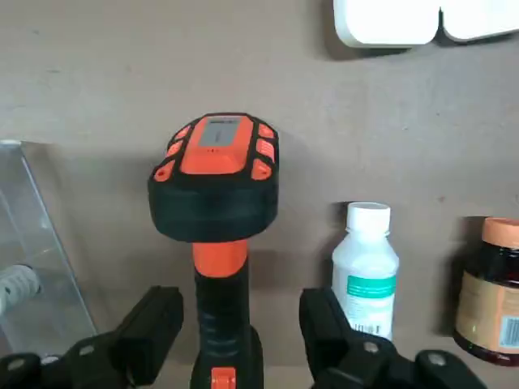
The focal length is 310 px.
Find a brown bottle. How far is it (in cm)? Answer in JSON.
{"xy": [489, 300], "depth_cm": 21.5}
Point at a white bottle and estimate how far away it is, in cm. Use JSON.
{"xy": [368, 271], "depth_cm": 20.6}
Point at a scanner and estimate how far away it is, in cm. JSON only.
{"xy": [215, 215], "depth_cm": 14.4}
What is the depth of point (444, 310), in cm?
25.5
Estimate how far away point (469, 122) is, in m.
0.229
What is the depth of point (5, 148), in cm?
23.3
